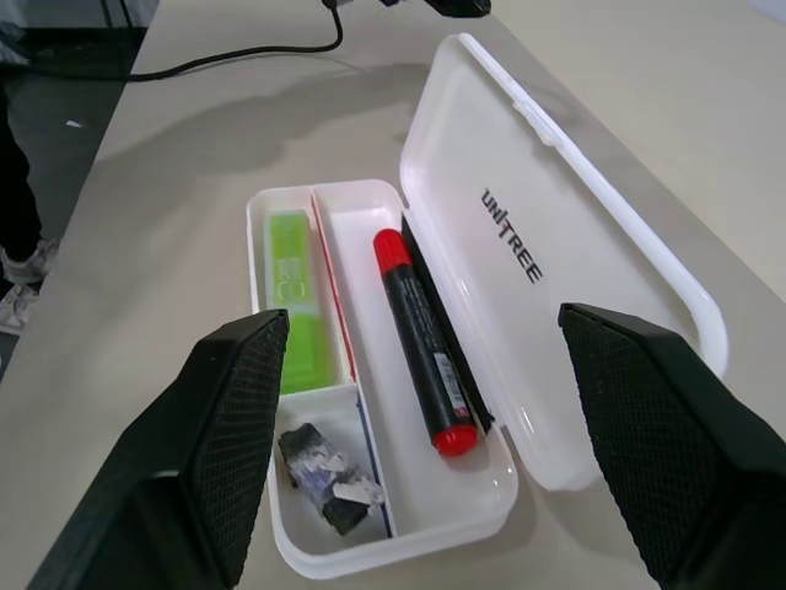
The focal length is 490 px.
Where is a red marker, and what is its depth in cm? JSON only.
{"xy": [426, 341], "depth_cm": 20.0}
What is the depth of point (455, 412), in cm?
17.9
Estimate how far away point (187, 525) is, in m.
0.058
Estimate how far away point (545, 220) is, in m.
0.169
